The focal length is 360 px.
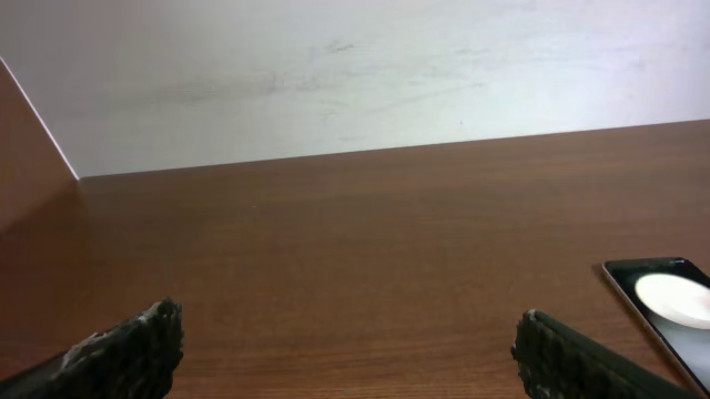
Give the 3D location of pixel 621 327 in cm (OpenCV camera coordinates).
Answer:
(20.5, 9.9, 27.5)

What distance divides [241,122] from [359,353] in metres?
0.453

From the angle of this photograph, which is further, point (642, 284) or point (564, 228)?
point (564, 228)

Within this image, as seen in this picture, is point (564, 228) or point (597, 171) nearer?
point (564, 228)

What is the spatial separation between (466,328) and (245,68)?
1.595 feet

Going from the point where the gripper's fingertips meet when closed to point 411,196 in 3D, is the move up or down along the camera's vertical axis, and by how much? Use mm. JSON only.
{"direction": "up", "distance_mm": 38}

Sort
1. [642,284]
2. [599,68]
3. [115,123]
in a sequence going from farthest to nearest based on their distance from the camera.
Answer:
[115,123], [599,68], [642,284]

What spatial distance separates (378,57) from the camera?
546 millimetres

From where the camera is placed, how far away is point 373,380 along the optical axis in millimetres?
261

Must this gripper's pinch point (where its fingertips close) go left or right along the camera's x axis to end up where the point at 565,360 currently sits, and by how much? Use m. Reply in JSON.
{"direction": "right", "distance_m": 0.047}

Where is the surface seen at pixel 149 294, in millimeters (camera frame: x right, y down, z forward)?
(-213, 98, 369)

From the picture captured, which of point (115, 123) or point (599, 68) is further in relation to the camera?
point (115, 123)

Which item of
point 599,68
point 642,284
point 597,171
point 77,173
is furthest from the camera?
point 77,173

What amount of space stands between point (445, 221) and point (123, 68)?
1.787 ft

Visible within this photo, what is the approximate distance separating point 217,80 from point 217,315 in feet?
1.280

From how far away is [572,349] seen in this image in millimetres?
76

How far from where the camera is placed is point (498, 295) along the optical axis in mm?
317

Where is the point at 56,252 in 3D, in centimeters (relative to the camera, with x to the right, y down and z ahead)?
(-38.6, 6.8, 45.9)

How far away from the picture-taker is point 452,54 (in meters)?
0.541

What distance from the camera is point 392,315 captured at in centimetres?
31.2

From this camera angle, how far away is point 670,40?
1.706 feet

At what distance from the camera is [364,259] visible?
380 millimetres

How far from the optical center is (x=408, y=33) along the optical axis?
1.734ft

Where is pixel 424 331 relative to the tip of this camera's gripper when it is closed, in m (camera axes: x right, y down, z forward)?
(0.057, 0.074, 0.197)

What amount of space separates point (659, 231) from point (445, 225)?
214 millimetres

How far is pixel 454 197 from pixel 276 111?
322 millimetres

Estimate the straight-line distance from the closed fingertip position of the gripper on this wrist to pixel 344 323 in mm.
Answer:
227
